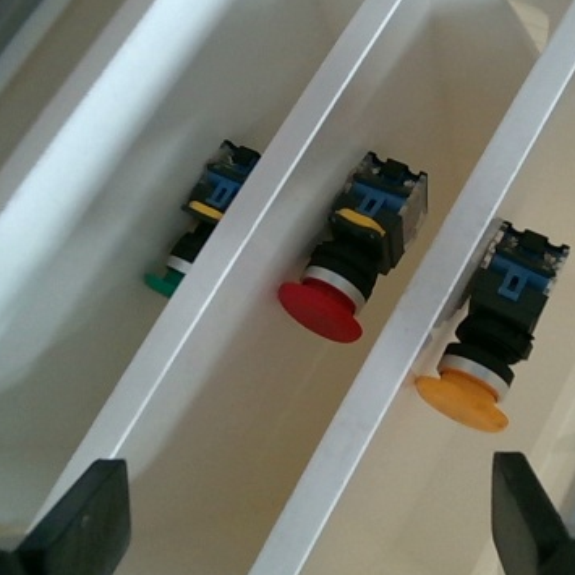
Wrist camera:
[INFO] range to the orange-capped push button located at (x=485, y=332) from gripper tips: 109 millimeters
